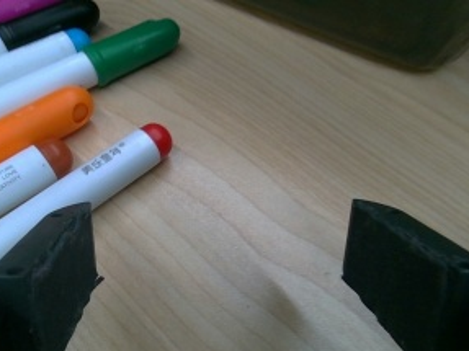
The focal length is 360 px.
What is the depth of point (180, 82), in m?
0.16
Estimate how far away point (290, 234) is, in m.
0.13
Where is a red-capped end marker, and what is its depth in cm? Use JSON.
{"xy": [156, 131], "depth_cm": 13.4}
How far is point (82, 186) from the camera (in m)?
0.12
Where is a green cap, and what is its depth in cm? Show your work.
Position in the image: (120, 53)
Endpoints: (126, 30), (143, 64)
Apparent size = √((143 − 126)² + (64 − 30)²) = 38 px
Actual size ≈ 1.6 cm
Depth = focal length × actual size / apparent size = 360 × 1.6 / 38 = 15.2 cm
